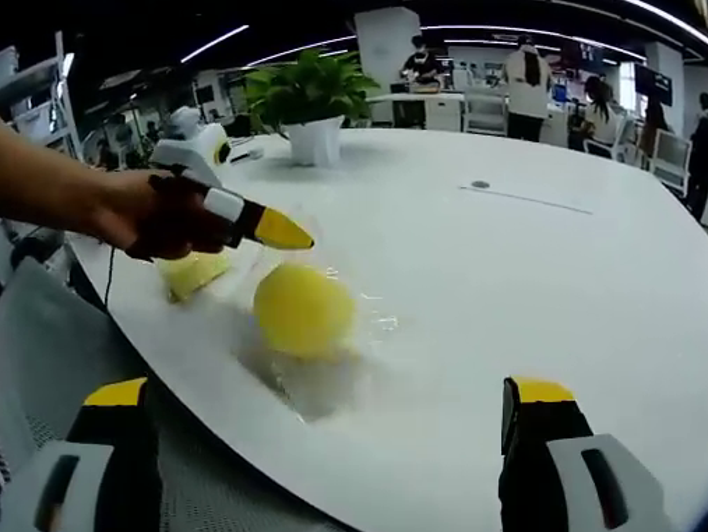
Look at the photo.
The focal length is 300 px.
depth to point column 129, row 225	21.1 cm
lens-to-potted plant at pixel column 309, row 94 distance	61.8 cm
lens-to-round yellow silicone block at pixel column 302, row 309 distance	22.5 cm
point column 333, row 232-point column 296, row 333 closer to camera	Point column 296, row 333
